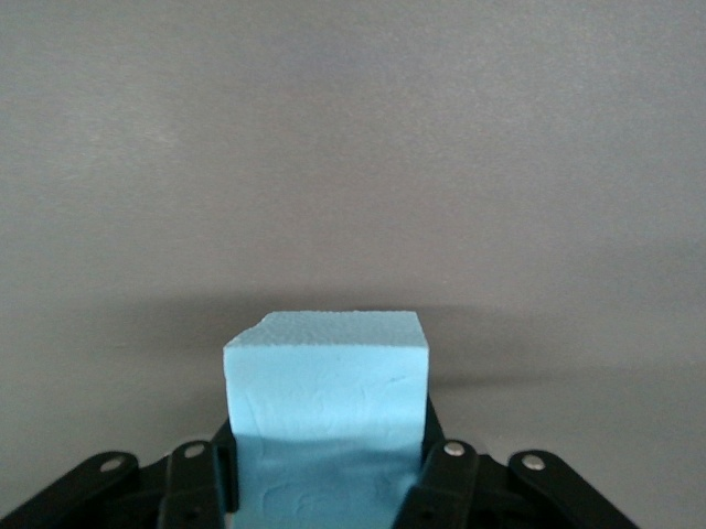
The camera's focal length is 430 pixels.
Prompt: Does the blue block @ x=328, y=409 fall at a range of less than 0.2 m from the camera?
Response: Yes

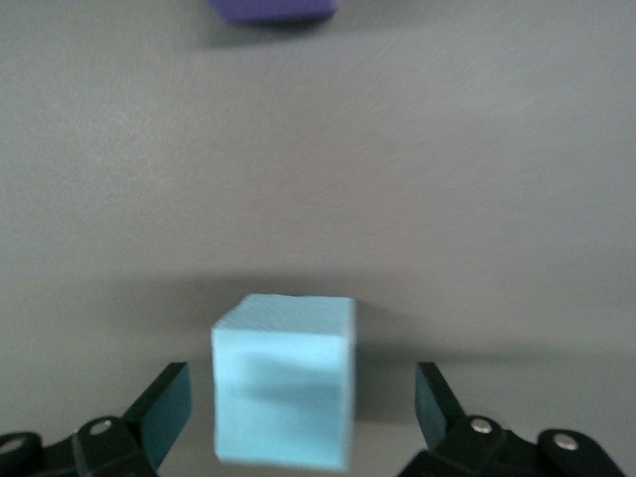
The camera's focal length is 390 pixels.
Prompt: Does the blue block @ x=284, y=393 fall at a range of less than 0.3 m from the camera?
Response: Yes

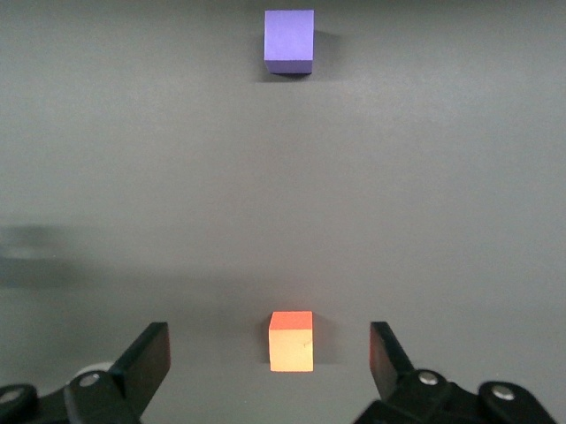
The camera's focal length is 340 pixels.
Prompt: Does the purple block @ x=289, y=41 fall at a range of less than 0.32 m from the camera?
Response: No

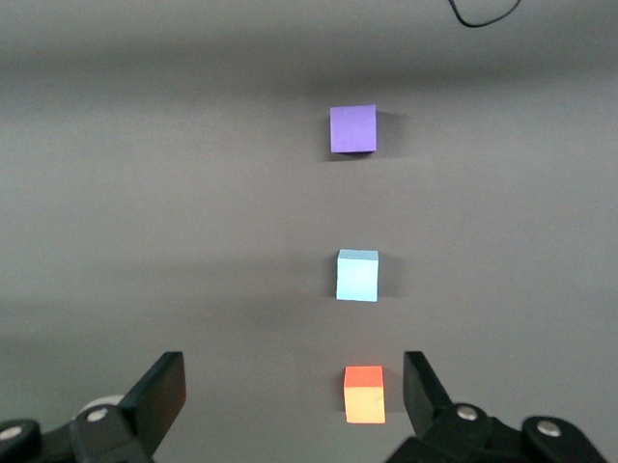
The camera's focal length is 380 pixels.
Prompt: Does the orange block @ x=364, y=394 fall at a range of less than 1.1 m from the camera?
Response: Yes

